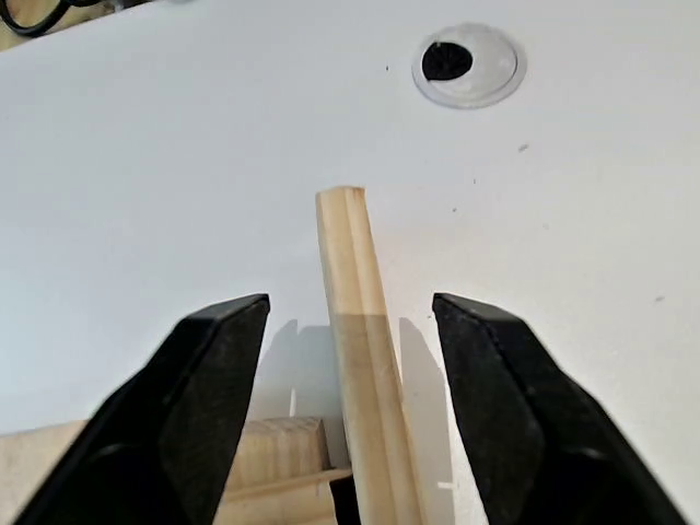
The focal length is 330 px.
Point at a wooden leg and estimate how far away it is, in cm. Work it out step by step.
Location: (358, 275)
Endpoints: (337, 362), (394, 353)
Apparent size = √((394 - 337)² + (362 - 353)²) = 58 px
True size ≈ 1.8 cm
Distance = focal length · true size / apparent size = 330 · 1.8 / 58 = 10.2 cm
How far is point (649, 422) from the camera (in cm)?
12.2
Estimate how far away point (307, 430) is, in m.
0.118
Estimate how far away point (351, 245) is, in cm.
11.8
